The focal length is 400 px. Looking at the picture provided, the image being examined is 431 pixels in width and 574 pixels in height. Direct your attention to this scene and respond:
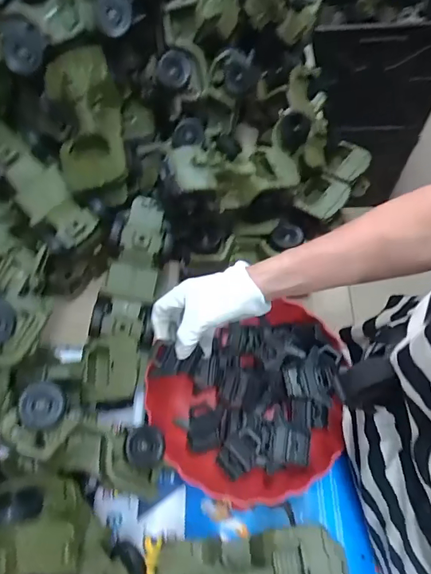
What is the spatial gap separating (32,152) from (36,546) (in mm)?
413

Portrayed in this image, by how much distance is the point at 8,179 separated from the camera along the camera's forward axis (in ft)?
1.592

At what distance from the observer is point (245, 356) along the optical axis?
1.758ft

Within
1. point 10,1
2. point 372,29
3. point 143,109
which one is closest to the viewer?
point 10,1

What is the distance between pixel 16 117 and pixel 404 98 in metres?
1.037

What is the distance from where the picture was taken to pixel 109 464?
1.319 ft

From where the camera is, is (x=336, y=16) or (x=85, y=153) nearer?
(x=85, y=153)

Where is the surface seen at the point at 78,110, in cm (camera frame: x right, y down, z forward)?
(-16.5, -21.2, 48.4)

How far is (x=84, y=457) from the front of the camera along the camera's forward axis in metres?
0.419

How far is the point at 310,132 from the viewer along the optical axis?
570 millimetres

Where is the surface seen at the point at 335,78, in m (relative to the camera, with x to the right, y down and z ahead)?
(0.319, -0.555, 1.073)

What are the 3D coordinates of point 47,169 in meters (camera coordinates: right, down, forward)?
(-0.208, -0.145, 0.499)

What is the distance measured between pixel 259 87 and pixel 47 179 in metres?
0.351

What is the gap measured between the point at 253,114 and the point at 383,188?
0.763 m

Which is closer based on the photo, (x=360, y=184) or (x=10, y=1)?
(x=10, y=1)

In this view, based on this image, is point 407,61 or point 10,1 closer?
point 10,1

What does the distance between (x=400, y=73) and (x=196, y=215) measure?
910 millimetres

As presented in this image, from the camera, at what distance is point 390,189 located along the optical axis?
131.8cm

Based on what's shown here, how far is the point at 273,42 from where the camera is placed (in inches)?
27.66

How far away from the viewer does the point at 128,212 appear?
54.2 cm

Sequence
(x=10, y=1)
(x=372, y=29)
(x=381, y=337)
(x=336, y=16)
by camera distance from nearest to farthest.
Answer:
1. (x=381, y=337)
2. (x=10, y=1)
3. (x=372, y=29)
4. (x=336, y=16)

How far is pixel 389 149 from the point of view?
4.125ft

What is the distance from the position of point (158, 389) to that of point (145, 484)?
11.6 cm
